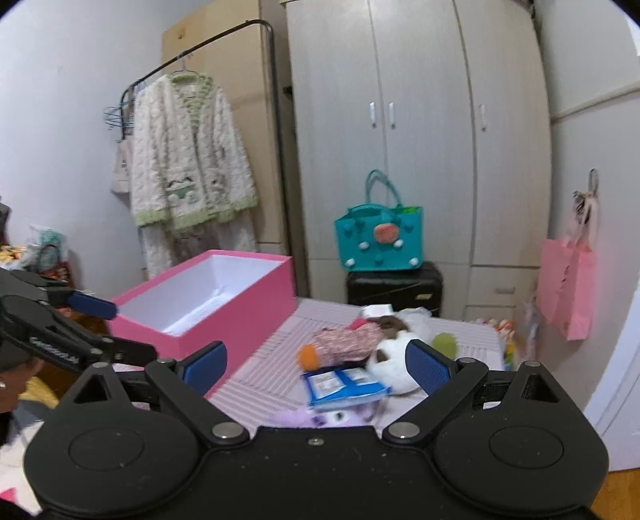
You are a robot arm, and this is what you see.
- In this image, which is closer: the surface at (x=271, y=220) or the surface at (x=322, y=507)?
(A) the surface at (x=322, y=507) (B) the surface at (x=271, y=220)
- (A) the surface at (x=322, y=507)
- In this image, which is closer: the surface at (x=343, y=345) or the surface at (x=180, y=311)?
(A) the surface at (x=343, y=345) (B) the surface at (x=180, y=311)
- (A) the surface at (x=343, y=345)
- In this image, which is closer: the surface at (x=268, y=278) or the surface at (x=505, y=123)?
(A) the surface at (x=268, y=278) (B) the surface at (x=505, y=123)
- (A) the surface at (x=268, y=278)
